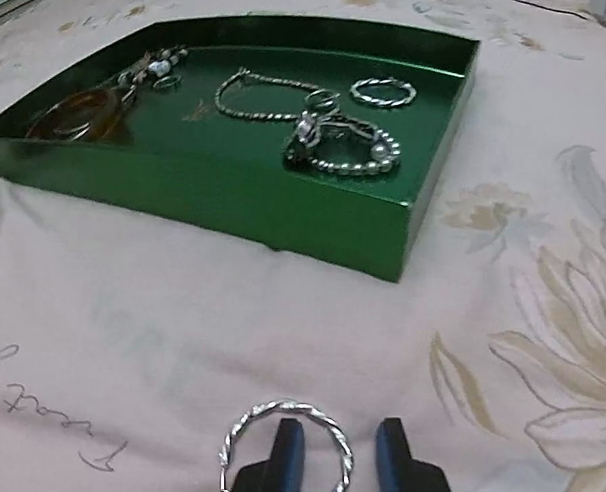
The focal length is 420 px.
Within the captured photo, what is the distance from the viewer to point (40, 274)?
15.2cm

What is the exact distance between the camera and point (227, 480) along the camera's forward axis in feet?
0.31

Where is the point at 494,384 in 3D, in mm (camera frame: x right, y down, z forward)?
(55, 39, 106)

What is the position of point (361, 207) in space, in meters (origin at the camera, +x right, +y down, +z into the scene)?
(0.017, -0.012, 0.126)

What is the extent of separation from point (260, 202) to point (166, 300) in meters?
0.05

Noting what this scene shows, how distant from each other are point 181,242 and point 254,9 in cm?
41.7

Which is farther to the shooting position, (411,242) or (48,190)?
(48,190)

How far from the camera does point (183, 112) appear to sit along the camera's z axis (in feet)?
0.81

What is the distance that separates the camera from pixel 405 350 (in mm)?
118

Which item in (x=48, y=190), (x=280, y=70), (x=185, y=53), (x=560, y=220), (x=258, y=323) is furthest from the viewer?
(x=185, y=53)

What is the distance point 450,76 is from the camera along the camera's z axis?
10.80 inches

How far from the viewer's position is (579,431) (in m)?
0.09

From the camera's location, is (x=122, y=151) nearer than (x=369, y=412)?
No

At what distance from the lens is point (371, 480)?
0.09 m

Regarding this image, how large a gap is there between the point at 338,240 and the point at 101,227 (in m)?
0.11

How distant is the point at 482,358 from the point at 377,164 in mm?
100

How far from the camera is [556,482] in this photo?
0.271ft

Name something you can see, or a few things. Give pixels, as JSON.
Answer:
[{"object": "twisted silver hoop", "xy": [345, 453]}]
